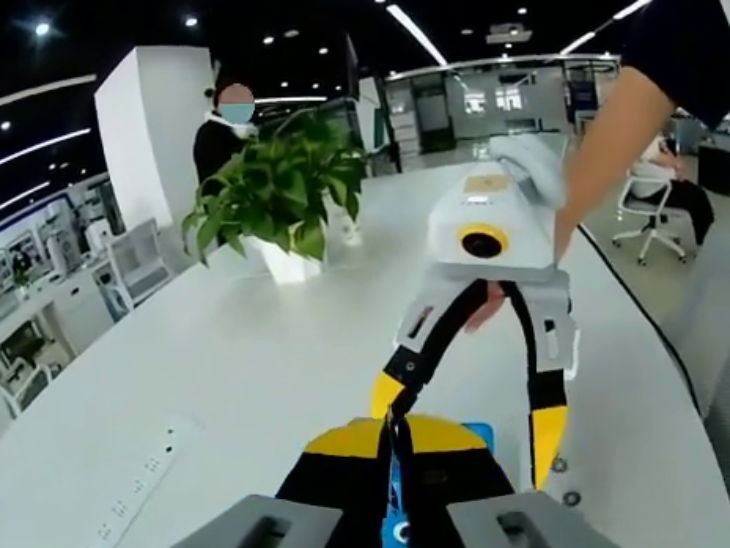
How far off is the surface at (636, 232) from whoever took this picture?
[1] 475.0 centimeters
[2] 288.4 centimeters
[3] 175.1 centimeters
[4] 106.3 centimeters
[3]
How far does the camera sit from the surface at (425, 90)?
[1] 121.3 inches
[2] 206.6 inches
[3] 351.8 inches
[2]
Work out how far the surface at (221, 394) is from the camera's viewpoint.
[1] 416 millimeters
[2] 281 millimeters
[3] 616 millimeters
[1]
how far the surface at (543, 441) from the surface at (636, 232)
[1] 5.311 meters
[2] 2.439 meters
[2]
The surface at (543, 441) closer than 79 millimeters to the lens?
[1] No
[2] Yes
[1]
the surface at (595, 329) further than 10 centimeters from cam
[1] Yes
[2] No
[1]
